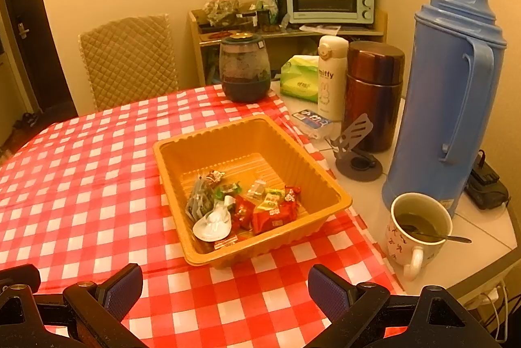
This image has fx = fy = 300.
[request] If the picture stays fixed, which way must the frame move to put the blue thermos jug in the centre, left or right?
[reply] Right
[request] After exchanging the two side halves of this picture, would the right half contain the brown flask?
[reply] No
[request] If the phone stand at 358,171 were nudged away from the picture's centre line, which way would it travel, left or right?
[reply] Right
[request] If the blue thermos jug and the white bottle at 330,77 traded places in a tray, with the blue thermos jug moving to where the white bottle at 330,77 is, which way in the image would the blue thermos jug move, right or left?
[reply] Left
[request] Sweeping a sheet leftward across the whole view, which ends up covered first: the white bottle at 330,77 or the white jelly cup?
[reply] The white bottle
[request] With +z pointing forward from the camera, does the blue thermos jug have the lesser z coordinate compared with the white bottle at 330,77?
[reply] Yes
